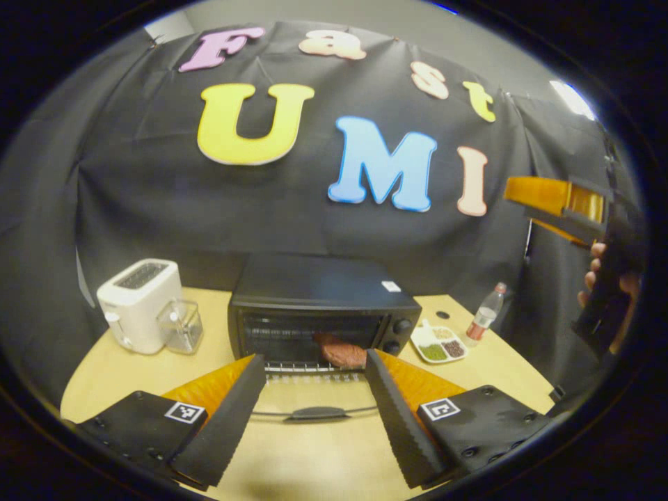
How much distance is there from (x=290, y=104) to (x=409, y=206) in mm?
529

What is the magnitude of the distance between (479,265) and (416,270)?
0.370m

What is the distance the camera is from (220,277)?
64.5 centimetres

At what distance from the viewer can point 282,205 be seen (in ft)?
2.021

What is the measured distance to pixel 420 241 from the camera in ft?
2.482

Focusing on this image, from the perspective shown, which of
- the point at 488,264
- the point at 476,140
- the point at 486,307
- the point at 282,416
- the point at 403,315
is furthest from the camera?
the point at 488,264

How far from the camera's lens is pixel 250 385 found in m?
0.099

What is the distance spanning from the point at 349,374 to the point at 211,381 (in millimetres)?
402

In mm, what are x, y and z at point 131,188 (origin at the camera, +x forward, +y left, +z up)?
(459, 636, 234)

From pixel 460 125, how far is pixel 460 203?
374 millimetres

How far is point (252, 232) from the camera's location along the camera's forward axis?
62.0cm

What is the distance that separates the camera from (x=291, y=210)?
0.627m

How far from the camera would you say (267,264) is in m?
0.490

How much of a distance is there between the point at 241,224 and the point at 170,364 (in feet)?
1.545

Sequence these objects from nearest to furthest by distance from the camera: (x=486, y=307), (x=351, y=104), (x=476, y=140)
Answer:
(x=486, y=307), (x=351, y=104), (x=476, y=140)

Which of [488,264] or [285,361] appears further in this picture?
[488,264]

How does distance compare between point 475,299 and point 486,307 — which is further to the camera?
point 475,299

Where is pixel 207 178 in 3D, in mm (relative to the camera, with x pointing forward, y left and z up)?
(530, 357, 239)

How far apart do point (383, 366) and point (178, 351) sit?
474mm

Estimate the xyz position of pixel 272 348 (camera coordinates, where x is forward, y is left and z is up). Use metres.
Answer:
(0.418, 0.127, -0.237)

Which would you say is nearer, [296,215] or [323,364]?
[323,364]

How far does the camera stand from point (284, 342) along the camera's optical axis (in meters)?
0.446

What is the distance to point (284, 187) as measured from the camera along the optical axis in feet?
1.967
